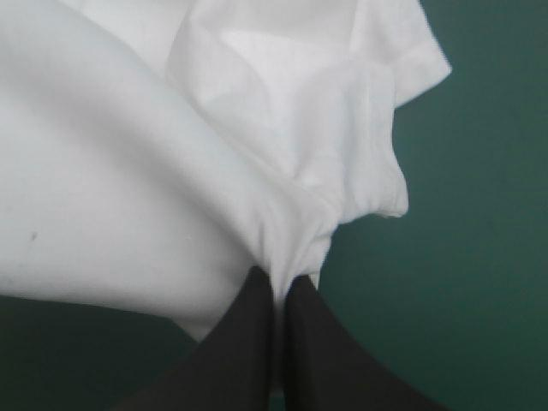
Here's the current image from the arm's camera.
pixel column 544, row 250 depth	9 in
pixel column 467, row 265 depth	9 in
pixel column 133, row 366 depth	9 in
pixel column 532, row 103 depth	8 in
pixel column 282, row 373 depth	4 in
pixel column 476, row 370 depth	9 in
